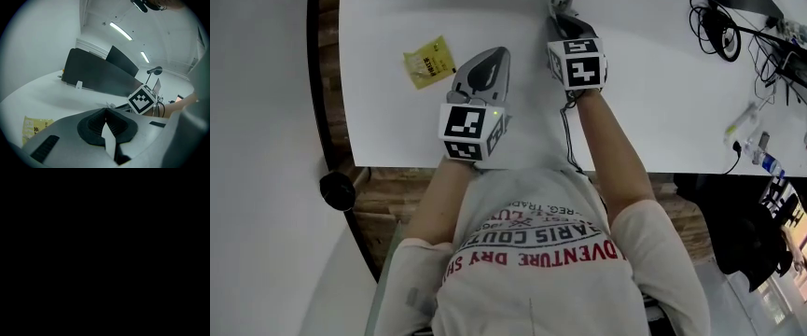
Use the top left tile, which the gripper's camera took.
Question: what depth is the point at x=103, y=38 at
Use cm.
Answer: 242.6

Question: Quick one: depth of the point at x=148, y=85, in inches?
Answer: 122.6

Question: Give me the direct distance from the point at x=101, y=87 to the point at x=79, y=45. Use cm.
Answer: 338.9

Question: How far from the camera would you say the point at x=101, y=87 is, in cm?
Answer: 39.9

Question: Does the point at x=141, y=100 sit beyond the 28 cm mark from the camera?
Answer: no

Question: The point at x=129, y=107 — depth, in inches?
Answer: 6.5

